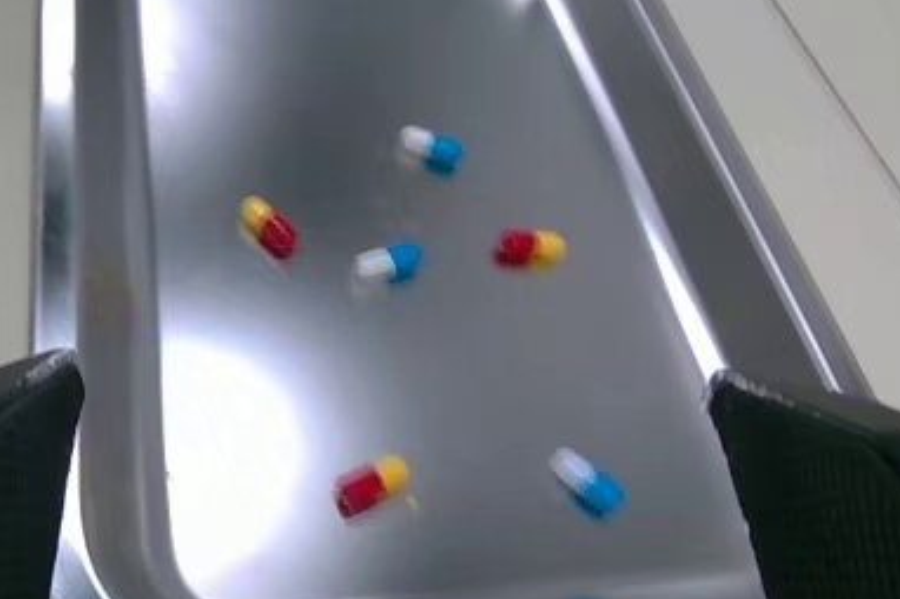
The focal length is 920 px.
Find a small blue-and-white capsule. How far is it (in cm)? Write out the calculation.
Pixel: (599, 491)
Opposite edges: (550, 463), (619, 508)
Span in the image = sqrt((619 - 550)^2 + (508 - 463)^2) = 82 px
True span ≈ 2.0 cm
Depth = focal length * true span / span in the image = 920 * 2.0 / 82 = 22.4 cm
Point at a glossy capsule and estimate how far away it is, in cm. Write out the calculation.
Pixel: (265, 225)
Opposite edges: (243, 201), (293, 251)
Span in the image = sqrt((293 - 243)^2 + (251 - 201)^2) = 71 px
True span ≈ 2.1 cm
Depth = focal length * true span / span in the image = 920 * 2.1 / 71 = 27.2 cm
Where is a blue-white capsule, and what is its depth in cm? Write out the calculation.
Pixel: (389, 262)
Opposite edges: (354, 262), (420, 262)
Span in the image = 420 - 354 = 66 px
True span ≈ 1.9 cm
Depth = focal length * true span / span in the image = 920 * 1.9 / 66 = 26.5 cm
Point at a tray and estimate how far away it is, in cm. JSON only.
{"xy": [265, 3], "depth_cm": 31.6}
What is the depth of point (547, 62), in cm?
32.8
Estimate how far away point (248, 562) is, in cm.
20.9
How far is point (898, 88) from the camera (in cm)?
35.9
